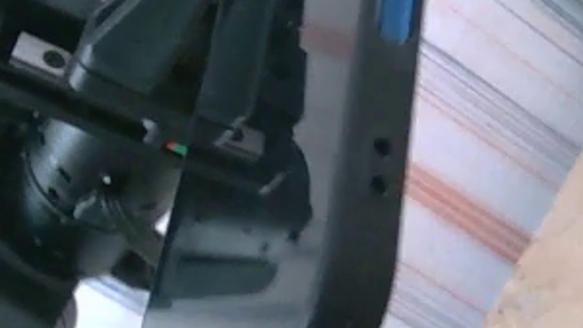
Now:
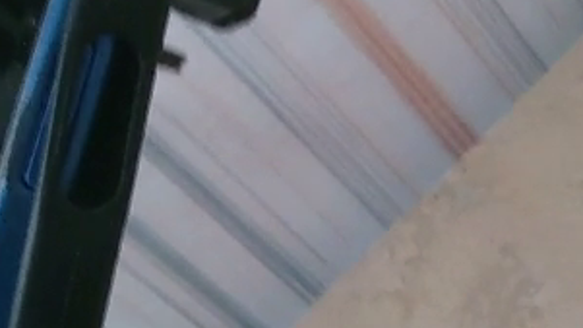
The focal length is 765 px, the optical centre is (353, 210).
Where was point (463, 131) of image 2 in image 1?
[514, 235]
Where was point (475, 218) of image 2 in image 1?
[547, 326]
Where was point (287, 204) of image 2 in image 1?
out of view
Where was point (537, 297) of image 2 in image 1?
out of view
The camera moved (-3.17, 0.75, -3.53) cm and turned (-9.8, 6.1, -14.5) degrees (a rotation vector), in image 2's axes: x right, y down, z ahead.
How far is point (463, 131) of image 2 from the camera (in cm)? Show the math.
In image 1: (514, 235)
Lens distortion: small
Corrected for the turn = (514, 235) rotated by (9.8, -6.1, 14.5) degrees = (437, 135)
Parallax in x = 437 − 463 = -26 px
Pixels from centre = 437 − 353 = 84 px
Depth = (focal length × move right − pixels from centre × move ahead) ÷ parallax = (765 × (-3.17) − 84 × (-3.53)) ÷ (-26) = (-2425.05 − (-296.52)) ÷ (-26) = -2128.53 ÷ (-26) = 81.9 cm
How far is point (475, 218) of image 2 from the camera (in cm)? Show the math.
In image 1: (547, 326)
Lens distortion: small
Corrected for the turn = (547, 326) rotated by (9.8, -6.1, 14.5) degrees = (443, 228)
Parallax in x = 443 − 475 = -32 px
Pixels from centre = 443 − 353 = 90 px
Depth = (focal length × move right − pixels from centre × move ahead) ÷ parallax = (765 × (-3.17) − 90 × (-3.53)) ÷ (-32) = (-2425.05 − (-317.7)) ÷ (-32) = -2107.35 ÷ (-32) = 65.9 cm
